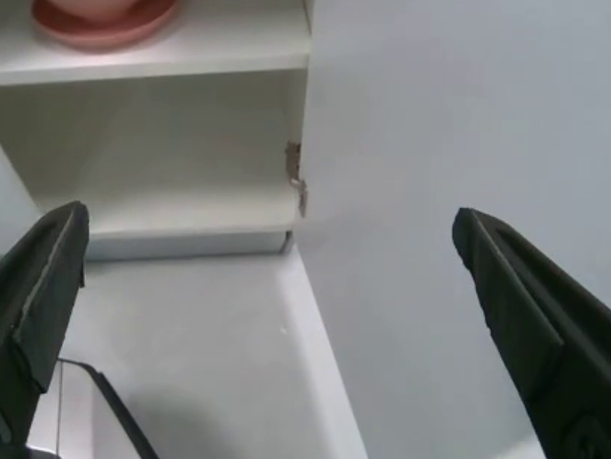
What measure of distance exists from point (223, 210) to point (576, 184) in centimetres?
58.3

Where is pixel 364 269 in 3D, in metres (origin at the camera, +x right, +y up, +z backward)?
(0.055, -0.039, -0.480)

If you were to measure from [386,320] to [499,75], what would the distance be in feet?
0.877

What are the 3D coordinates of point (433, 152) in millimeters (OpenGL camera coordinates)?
(77, 47, -309)

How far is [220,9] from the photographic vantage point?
0.544m

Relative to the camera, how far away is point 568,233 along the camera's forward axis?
220 millimetres

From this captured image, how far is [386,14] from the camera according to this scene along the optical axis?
12.99 inches

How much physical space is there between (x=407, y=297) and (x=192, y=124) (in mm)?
566

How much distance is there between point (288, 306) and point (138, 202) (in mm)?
292

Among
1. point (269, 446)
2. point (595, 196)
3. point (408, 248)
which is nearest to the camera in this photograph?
point (595, 196)

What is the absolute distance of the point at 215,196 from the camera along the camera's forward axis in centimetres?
75.2

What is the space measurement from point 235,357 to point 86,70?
1.506 feet

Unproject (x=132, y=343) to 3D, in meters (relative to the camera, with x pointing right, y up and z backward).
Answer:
(-0.274, -0.181, -0.734)

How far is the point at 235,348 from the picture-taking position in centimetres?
74.3

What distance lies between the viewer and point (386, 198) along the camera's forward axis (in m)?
0.394

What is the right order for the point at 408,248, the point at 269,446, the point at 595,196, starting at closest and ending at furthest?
1. the point at 595,196
2. the point at 408,248
3. the point at 269,446

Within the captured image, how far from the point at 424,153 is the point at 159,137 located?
1.964 ft

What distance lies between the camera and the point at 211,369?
2.374ft

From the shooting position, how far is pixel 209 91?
0.878 metres

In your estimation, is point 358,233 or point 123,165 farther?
point 123,165

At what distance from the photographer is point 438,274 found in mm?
341

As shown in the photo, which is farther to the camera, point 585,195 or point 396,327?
point 396,327
